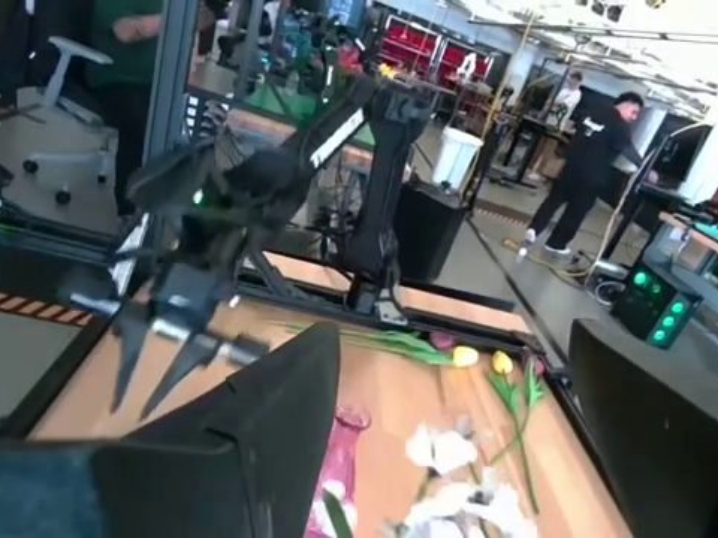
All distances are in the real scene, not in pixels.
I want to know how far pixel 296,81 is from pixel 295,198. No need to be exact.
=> 80 in
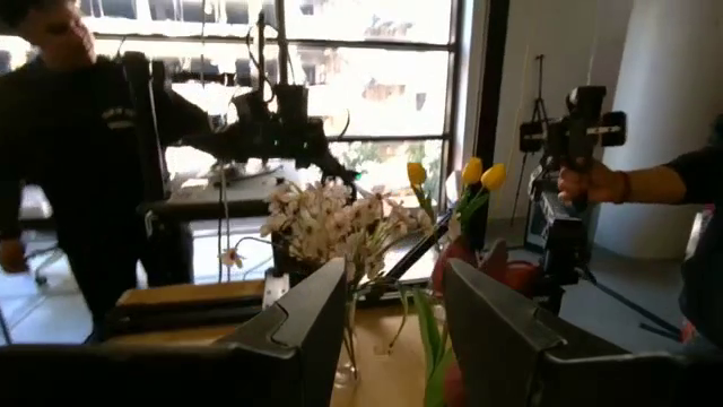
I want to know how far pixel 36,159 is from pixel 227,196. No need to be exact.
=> 20 in
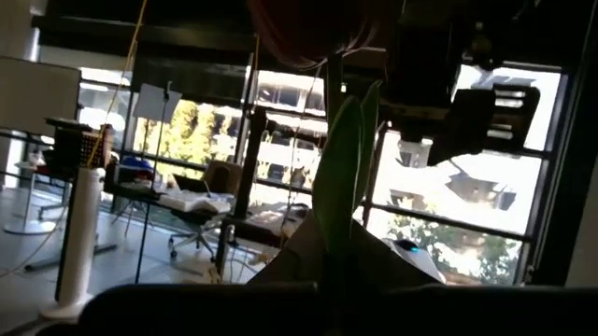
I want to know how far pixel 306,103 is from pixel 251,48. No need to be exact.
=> 36 in
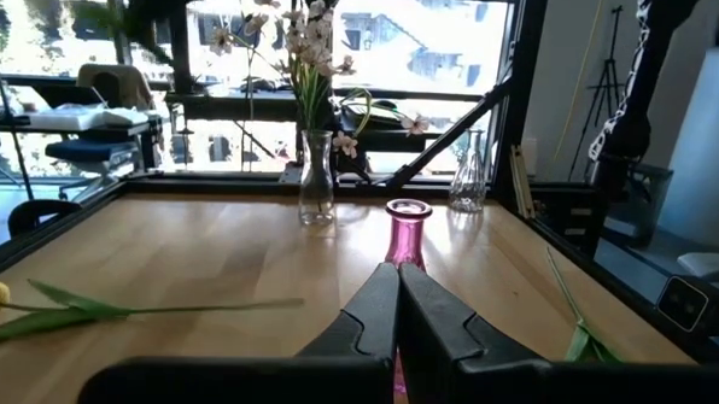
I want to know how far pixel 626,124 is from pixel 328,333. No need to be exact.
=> 35 in
